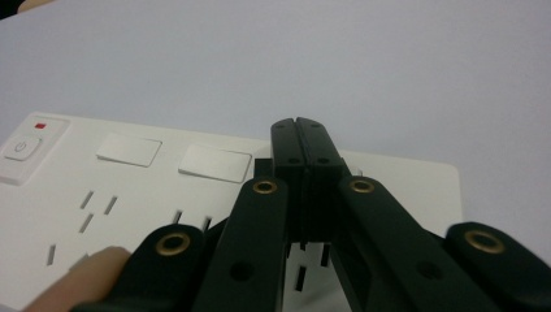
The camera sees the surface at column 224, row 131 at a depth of 0.160 m.
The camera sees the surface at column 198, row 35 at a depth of 0.214 m.
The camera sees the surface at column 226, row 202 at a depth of 0.106 m.
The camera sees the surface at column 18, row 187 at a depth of 0.126 m.
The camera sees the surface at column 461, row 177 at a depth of 0.127 m.
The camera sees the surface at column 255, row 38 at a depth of 0.201 m.
